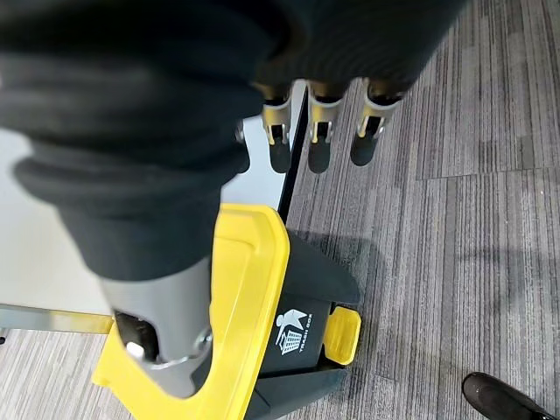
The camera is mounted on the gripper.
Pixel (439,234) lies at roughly 612 mm from the camera.
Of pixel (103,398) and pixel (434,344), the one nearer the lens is pixel (434,344).
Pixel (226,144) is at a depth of 60 mm.
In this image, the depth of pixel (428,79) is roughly 755 mm.
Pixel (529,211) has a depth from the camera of 539 mm.
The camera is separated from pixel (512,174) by 576 mm.
